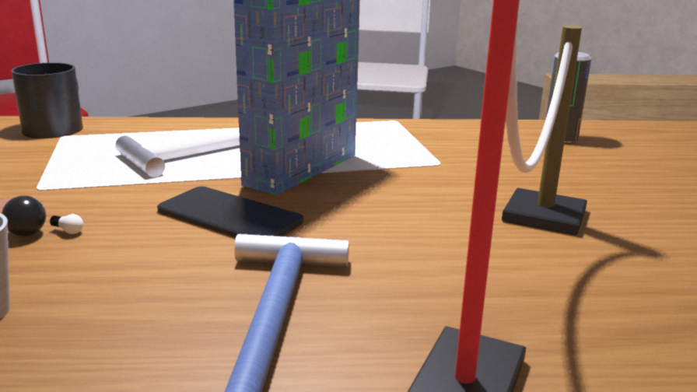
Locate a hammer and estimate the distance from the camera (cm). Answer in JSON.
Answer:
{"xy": [173, 148], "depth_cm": 93.1}

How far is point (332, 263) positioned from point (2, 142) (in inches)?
23.98

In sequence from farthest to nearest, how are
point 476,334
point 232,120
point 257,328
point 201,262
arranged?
point 232,120, point 201,262, point 257,328, point 476,334

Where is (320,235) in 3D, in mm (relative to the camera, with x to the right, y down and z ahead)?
(-30, 43, 739)

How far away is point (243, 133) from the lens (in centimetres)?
82.9

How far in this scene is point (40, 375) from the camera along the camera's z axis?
20.09 inches

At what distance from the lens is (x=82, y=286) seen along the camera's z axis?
2.064 feet

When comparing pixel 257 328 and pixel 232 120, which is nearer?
pixel 257 328

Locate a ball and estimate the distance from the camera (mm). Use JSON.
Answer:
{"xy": [24, 215], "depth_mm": 698}

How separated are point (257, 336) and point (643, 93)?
6.977 feet

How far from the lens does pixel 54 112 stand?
1.01 m

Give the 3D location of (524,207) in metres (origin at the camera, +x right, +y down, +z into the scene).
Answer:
(0.203, 0.013, 0.785)

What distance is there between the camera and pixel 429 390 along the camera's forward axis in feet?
1.58

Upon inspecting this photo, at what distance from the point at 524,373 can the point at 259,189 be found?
42.8 cm

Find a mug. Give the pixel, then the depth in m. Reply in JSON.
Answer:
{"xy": [47, 99], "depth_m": 0.998}

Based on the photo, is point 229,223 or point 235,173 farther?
point 235,173

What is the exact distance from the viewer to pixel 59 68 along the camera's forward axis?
3.483 ft

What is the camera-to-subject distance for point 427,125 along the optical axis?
1.13m

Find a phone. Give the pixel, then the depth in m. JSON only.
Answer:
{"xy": [229, 213], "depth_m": 0.766}

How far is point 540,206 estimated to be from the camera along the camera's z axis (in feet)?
2.58

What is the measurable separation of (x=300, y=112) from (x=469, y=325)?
43.6 cm
